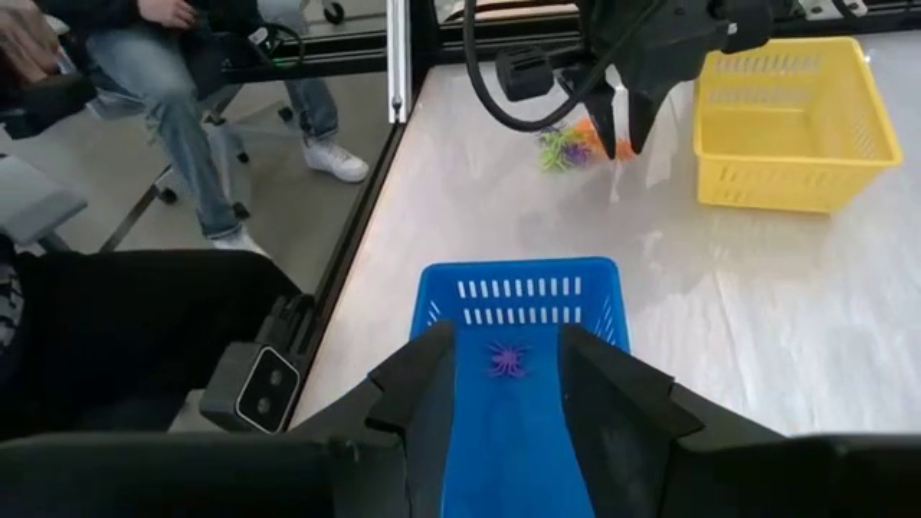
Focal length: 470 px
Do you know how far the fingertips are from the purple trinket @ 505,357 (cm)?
~19.0 centimeters
